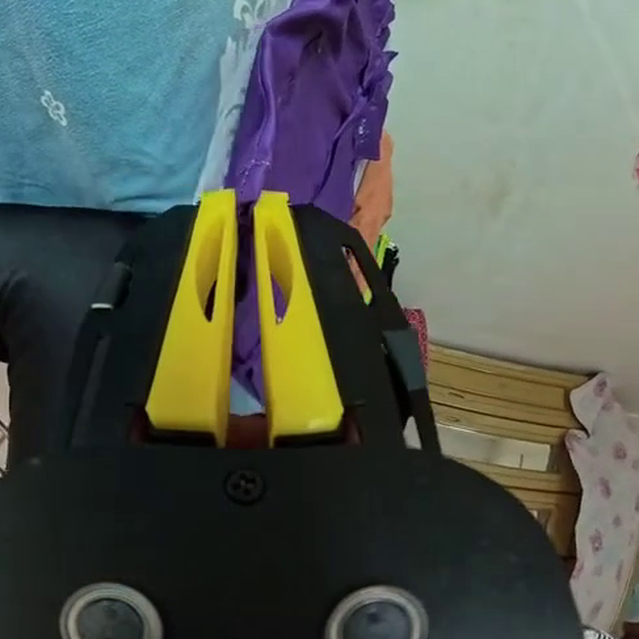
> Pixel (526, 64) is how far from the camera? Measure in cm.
Around 92.1 centimeters.
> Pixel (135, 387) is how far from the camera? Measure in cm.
Around 6.8 centimeters.
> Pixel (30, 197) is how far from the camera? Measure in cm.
Around 23.5 centimeters.
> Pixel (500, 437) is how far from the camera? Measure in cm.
Around 218.0 centimeters.
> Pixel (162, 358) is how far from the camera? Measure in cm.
Around 7.3 centimeters.
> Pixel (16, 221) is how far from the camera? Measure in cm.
Around 22.8 centimeters.
